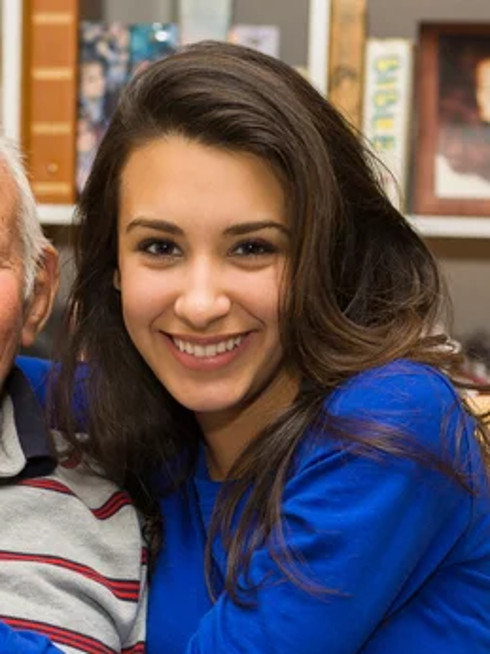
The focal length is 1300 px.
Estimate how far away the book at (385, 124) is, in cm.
231.8
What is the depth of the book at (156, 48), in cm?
238.5
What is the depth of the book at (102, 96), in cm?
239.5
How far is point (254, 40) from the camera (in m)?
2.352
